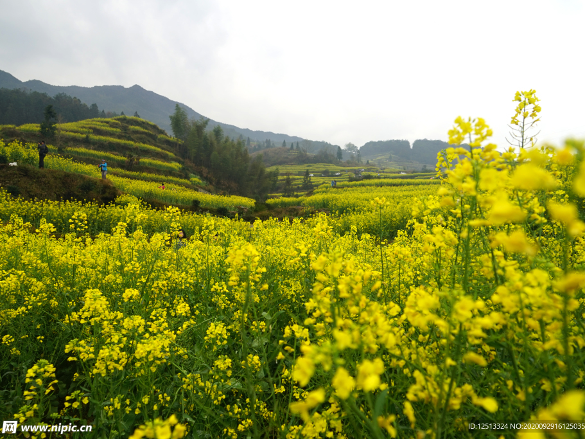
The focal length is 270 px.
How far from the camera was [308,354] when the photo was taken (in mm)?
842

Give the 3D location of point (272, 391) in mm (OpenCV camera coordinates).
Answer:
(-172, 1443, 2236)

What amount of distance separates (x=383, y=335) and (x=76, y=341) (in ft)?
7.99

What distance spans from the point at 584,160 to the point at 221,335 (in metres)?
2.32

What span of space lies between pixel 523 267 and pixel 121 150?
42927 millimetres

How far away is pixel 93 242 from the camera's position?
744cm

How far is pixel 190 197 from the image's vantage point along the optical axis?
18743 millimetres

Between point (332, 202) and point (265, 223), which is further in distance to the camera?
point (332, 202)

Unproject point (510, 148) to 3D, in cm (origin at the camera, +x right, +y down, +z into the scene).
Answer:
(180, -59, 226)

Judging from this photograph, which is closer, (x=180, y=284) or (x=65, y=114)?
(x=180, y=284)

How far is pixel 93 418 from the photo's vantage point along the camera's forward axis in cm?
228

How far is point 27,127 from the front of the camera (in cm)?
3352

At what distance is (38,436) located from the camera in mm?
1929

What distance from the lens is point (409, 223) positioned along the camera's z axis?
329cm

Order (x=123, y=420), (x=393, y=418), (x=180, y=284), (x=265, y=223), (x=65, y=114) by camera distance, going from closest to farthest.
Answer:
(x=393, y=418) → (x=123, y=420) → (x=180, y=284) → (x=265, y=223) → (x=65, y=114)

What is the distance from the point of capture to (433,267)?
2.41 metres

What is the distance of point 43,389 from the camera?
2.09 meters

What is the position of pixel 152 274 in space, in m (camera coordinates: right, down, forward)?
(-2.17, 0.86, 4.06)

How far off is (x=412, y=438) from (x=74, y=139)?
45.6 m

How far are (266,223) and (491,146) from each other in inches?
339

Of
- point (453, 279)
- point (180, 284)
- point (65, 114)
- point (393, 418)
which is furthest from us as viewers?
point (65, 114)

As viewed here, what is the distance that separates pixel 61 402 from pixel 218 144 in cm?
4473
